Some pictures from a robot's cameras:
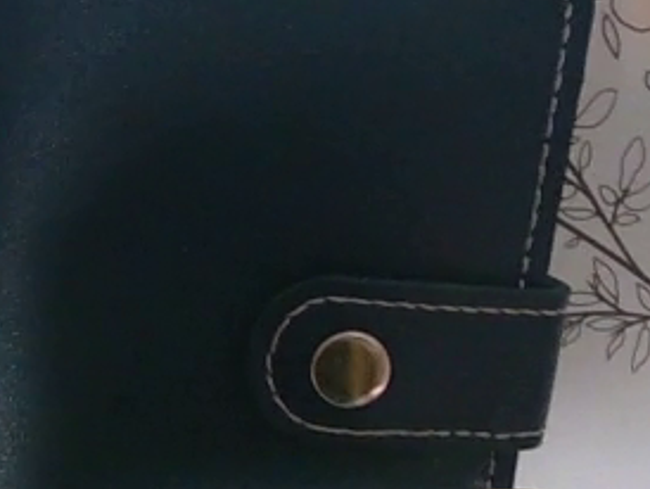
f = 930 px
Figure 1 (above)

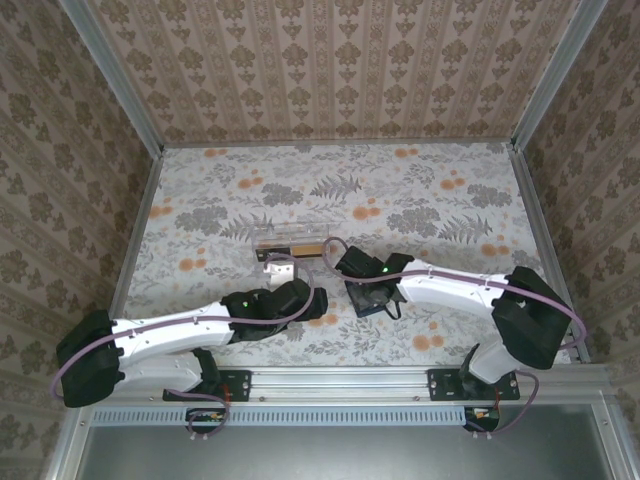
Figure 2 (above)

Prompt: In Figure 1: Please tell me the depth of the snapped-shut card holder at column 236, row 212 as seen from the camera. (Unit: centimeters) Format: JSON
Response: {"estimate_cm": 11.3}

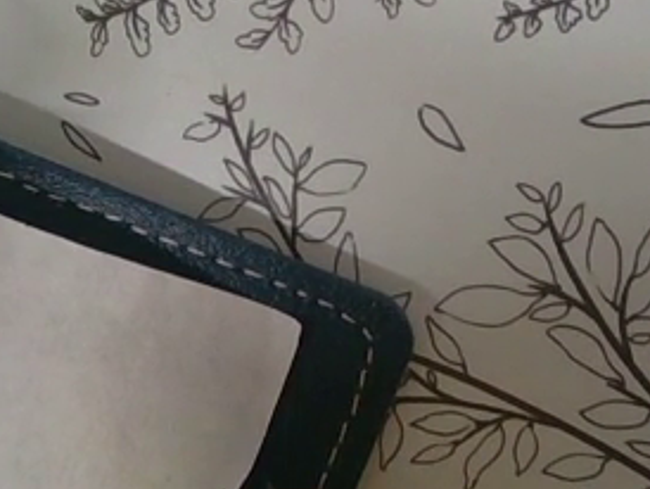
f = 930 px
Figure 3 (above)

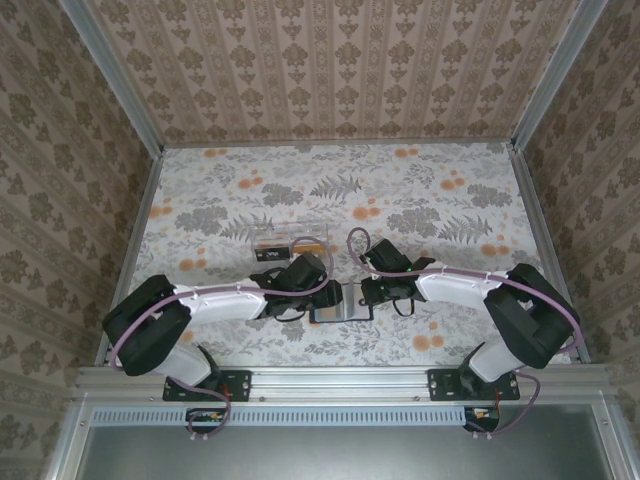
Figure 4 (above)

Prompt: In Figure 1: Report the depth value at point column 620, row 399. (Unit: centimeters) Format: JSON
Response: {"estimate_cm": 14.7}

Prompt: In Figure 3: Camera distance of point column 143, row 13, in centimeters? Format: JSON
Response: {"estimate_cm": 9.4}

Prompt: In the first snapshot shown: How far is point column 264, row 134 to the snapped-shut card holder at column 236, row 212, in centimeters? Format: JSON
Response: {"estimate_cm": 1.0}

